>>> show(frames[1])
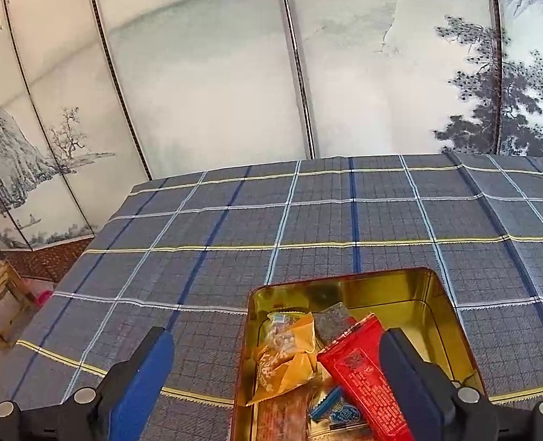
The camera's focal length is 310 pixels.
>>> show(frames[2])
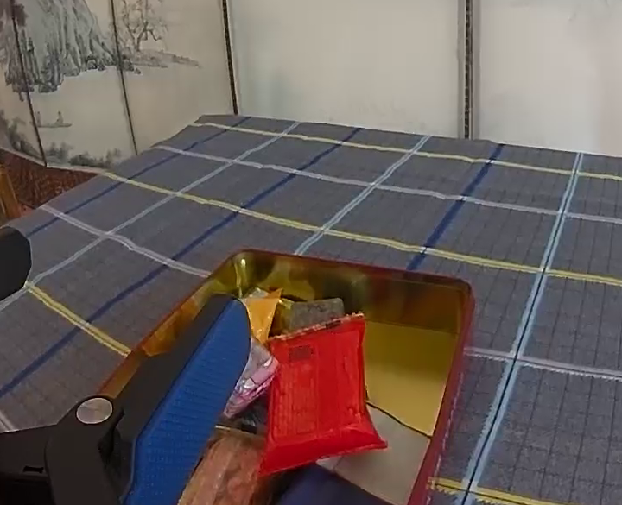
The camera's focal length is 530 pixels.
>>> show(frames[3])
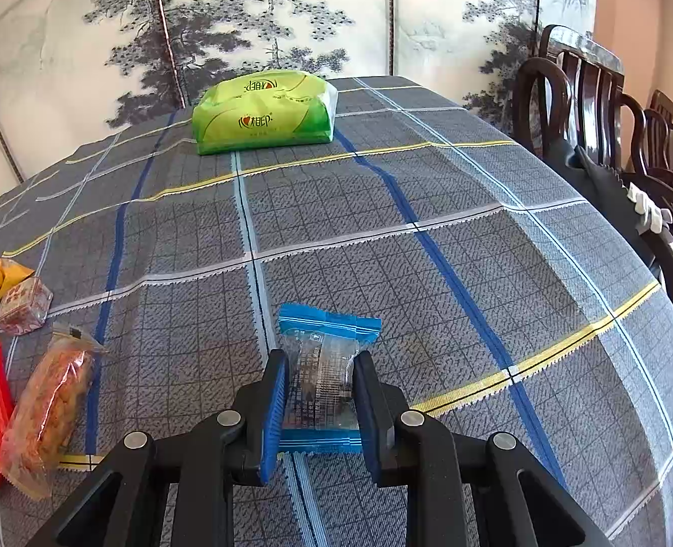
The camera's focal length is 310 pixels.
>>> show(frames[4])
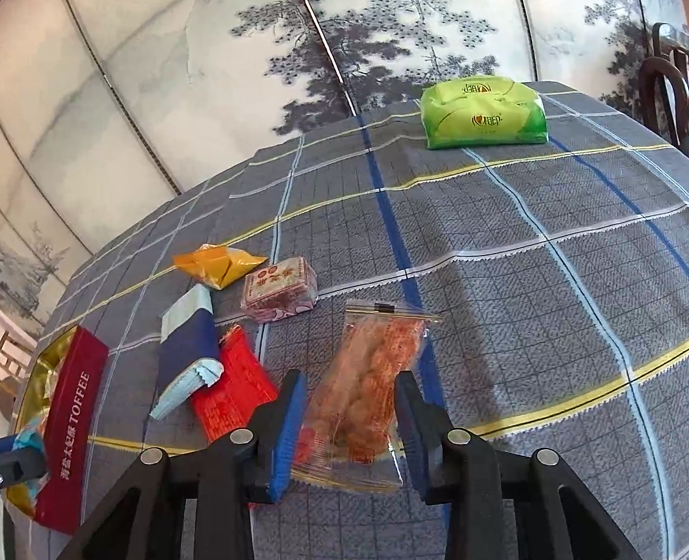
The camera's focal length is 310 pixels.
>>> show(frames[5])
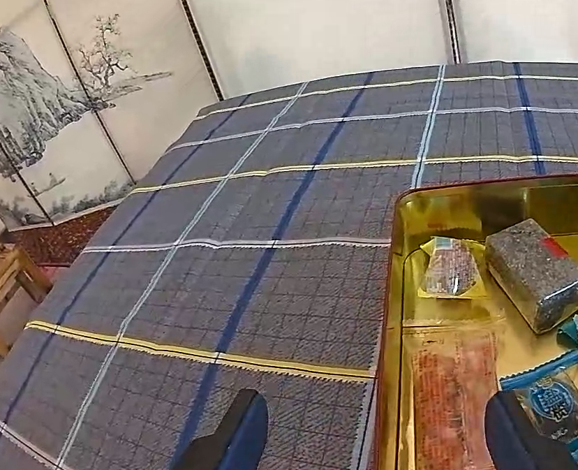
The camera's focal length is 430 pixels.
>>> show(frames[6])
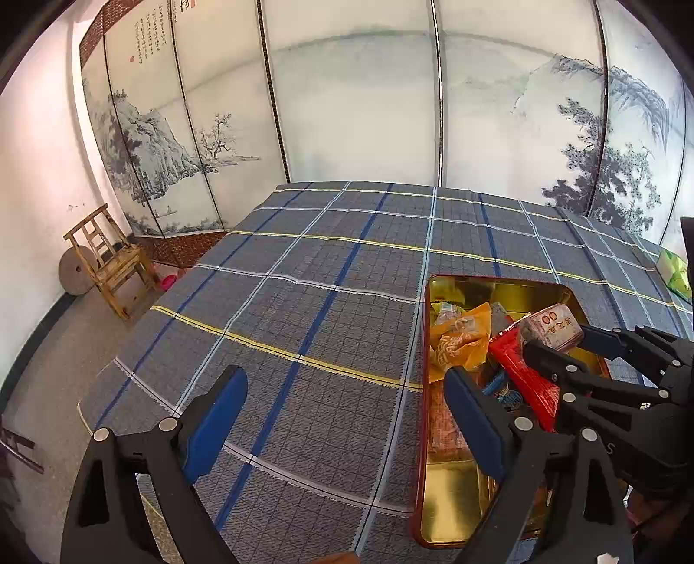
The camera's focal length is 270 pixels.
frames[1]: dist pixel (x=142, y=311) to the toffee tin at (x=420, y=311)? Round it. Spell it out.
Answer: Twelve inches
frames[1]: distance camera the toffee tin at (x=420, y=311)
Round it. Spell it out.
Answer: Eleven inches
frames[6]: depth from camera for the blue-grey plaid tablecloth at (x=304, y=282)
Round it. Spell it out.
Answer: Thirteen inches
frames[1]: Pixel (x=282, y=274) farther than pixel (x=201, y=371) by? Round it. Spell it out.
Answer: Four inches
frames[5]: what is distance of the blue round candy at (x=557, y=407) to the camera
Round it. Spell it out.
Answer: Six inches
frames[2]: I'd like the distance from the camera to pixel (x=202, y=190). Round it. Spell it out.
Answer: Twenty-four inches
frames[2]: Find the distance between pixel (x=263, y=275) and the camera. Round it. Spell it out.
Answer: Fifteen inches
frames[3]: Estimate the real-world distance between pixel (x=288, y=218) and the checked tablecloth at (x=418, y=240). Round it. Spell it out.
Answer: Three inches
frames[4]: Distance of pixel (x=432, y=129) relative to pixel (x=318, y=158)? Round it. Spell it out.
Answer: Six inches
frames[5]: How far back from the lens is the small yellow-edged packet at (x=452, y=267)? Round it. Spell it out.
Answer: Nine inches
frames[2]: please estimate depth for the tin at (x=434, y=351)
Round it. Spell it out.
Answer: Thirteen inches
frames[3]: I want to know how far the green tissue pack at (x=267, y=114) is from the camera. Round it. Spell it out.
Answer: Ten inches
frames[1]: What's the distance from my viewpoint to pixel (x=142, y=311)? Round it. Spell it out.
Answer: Fourteen inches
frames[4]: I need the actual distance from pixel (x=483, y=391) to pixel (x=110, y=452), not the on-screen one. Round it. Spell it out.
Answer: Eleven inches
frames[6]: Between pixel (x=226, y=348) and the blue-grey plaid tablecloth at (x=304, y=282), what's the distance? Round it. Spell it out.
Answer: Five inches
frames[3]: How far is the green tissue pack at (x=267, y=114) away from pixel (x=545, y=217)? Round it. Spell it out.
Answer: Ten inches
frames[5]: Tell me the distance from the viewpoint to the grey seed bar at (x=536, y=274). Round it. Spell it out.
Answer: Eight inches
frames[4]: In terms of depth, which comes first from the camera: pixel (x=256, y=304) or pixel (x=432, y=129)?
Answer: Pixel (x=256, y=304)
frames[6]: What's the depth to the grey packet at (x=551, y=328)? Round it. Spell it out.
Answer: Five inches
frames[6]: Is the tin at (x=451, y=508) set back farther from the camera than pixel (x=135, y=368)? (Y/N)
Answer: N
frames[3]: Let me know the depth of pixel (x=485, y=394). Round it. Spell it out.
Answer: Five inches
